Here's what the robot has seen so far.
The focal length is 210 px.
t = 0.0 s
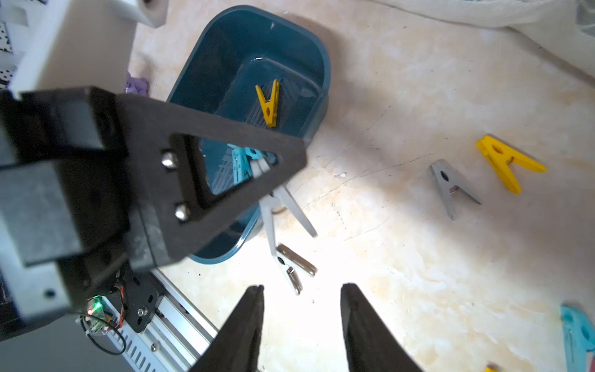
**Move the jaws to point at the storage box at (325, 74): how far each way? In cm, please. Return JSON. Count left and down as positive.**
{"left_cm": -1.8, "down_cm": -8.6}

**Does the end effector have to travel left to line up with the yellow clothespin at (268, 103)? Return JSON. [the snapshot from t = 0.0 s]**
{"answer": true}

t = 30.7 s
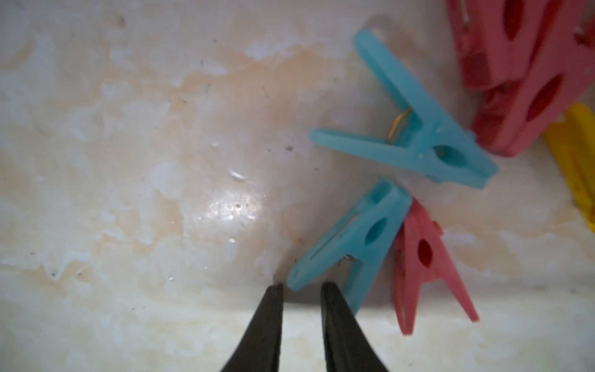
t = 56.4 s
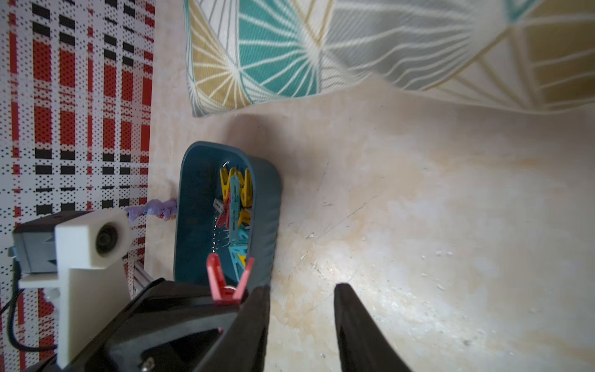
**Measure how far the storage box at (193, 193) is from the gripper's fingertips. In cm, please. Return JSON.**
{"answer_cm": 30.1}

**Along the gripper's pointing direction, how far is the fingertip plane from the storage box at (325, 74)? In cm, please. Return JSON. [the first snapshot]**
{"answer_cm": 14.8}

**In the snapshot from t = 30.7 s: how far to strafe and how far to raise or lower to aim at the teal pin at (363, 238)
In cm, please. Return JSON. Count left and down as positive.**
{"left_cm": -1.8, "down_cm": -3.8}

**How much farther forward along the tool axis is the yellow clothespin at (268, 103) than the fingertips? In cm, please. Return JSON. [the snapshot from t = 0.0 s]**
{"answer_cm": 21.1}

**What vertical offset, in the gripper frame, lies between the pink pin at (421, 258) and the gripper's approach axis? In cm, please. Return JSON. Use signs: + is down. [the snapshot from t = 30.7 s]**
{"down_cm": -3.0}

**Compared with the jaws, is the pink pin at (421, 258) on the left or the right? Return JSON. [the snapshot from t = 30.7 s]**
{"answer": "right"}

